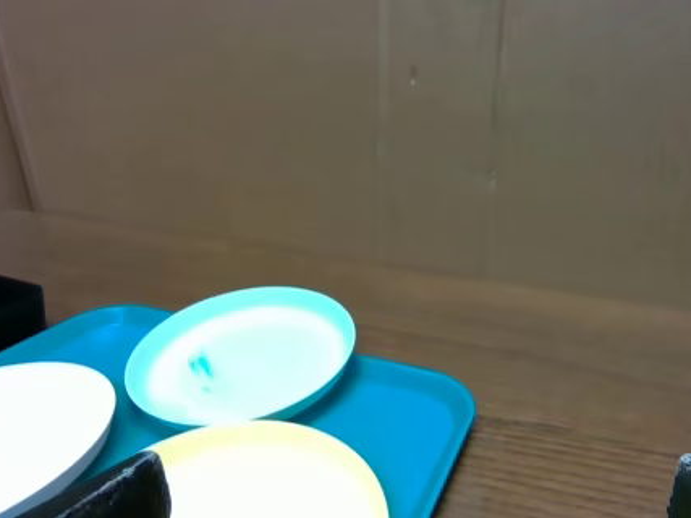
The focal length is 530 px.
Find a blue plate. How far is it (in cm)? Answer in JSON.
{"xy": [241, 350], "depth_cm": 47.0}
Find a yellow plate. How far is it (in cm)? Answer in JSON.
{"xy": [284, 496], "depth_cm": 32.8}
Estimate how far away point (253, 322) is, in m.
0.504
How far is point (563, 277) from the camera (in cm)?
61.0
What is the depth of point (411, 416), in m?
0.400
